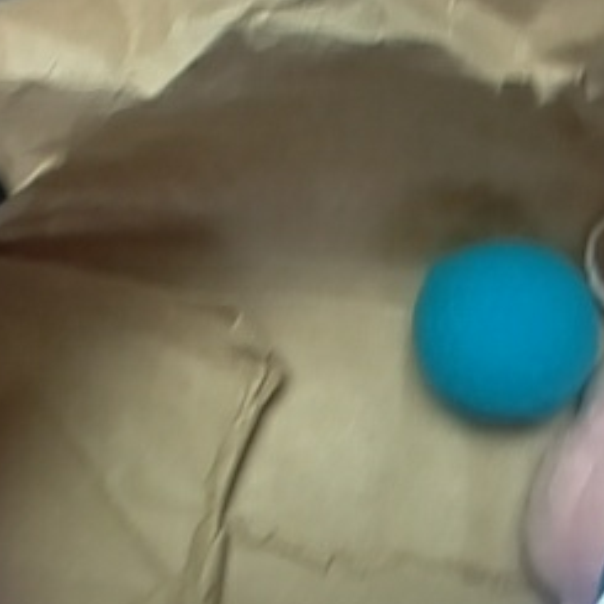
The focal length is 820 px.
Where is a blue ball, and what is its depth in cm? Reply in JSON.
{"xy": [509, 329], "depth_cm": 16.9}
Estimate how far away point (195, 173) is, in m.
0.20
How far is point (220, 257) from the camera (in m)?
0.21
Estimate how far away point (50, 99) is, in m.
0.12
